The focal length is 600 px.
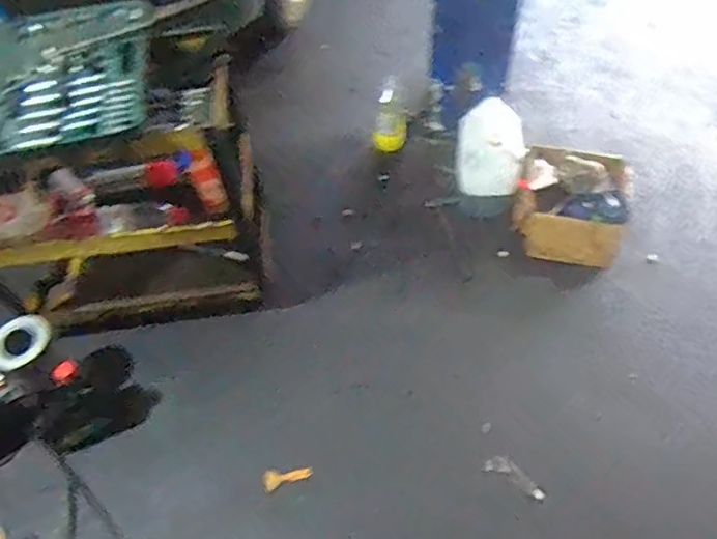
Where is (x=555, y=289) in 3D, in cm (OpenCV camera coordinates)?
(63.3, 6.5, 191.1)

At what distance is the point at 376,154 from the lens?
2405 millimetres

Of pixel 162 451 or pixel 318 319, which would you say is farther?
pixel 318 319

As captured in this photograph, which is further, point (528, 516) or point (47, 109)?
point (528, 516)

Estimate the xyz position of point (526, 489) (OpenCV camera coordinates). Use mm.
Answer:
(431, 564, 1526)

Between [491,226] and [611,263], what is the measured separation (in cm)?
39.1

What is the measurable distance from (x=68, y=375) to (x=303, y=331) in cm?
68.7

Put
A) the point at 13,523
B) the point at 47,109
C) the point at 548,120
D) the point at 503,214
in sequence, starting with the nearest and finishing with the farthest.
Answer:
the point at 47,109 < the point at 13,523 < the point at 503,214 < the point at 548,120

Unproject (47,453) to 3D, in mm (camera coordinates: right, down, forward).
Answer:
(-875, 517, 1675)

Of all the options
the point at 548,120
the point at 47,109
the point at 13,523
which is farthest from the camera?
the point at 548,120

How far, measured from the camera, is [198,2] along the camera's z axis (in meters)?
2.149

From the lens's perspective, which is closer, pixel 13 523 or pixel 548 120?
pixel 13 523

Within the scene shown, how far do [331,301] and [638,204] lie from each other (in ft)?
3.503

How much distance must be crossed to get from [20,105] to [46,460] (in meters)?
0.985

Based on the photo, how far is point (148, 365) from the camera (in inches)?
69.91

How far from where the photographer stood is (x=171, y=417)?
1.763 meters

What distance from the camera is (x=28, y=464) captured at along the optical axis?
5.453 feet

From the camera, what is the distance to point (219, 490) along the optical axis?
165.1 cm

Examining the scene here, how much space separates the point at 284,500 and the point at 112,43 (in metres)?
1.203

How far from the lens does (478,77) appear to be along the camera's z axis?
2055mm

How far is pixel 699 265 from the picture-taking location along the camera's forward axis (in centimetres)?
182.9

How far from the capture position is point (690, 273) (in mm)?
1818

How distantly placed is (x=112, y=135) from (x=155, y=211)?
0.273 metres
